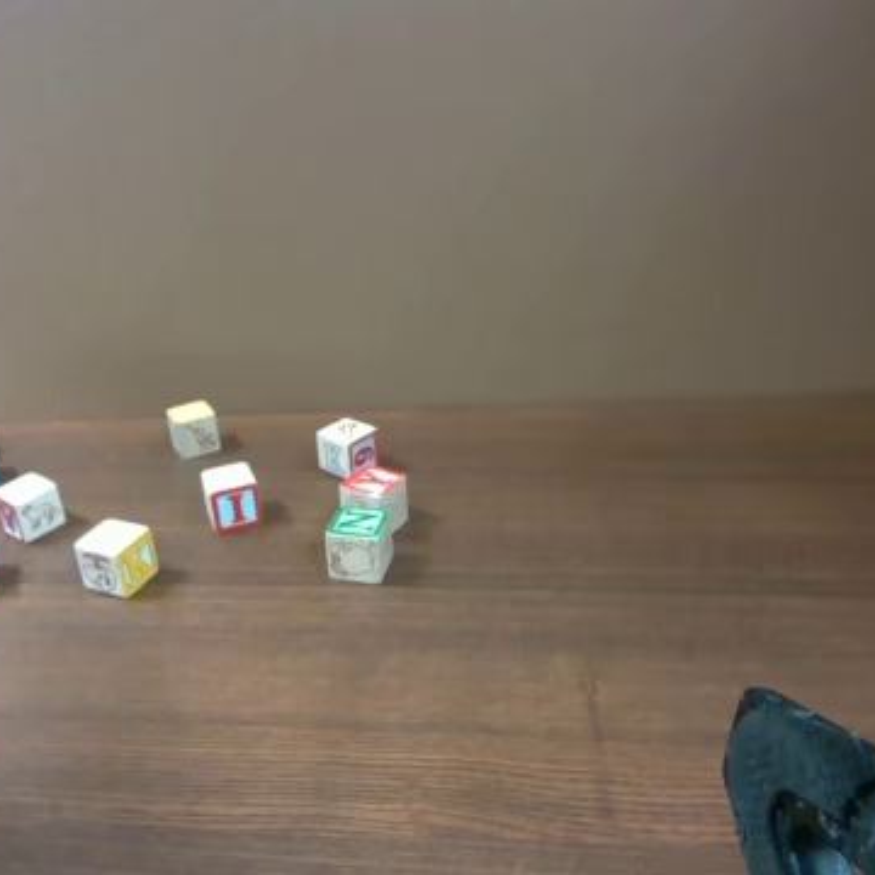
For a narrow frame that holds only half the photo, left or right, which half should go in so the red-faced cube seen at column 227, row 482 is excluded?
Answer: right
Looking from the camera, where would a wedge on the cat cube seen at column 27, row 501 stop it from drifting sideways into the red-faced cube seen at column 227, row 482, right or left?
Answer: right
If the bird cube seen at column 115, row 550 gets towed away from the middle of the image, which side goes last, right or left?
Answer: right
